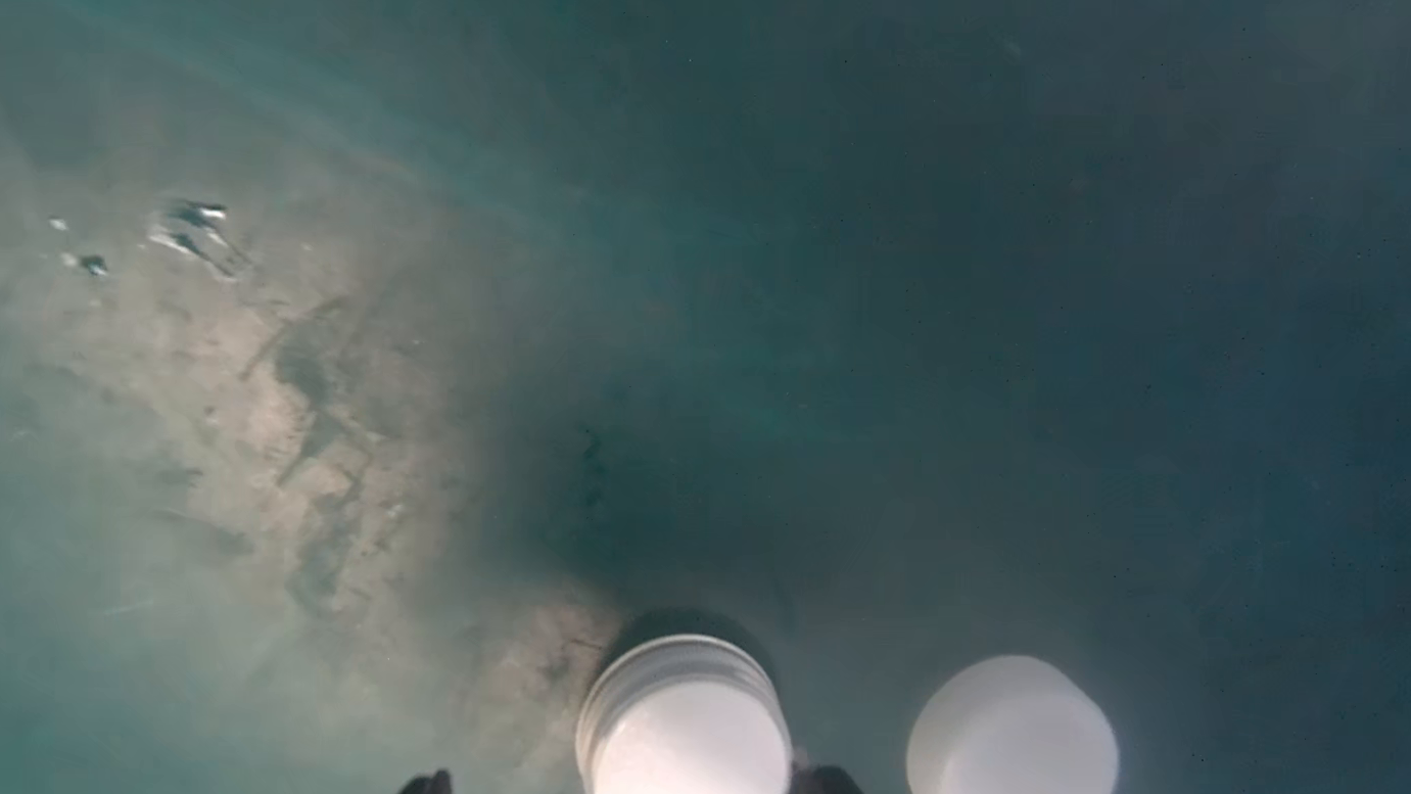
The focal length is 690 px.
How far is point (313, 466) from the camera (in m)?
0.12
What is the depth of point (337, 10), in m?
0.11
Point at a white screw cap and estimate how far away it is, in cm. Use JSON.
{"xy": [689, 754], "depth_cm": 12.2}
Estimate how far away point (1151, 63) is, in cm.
12.5
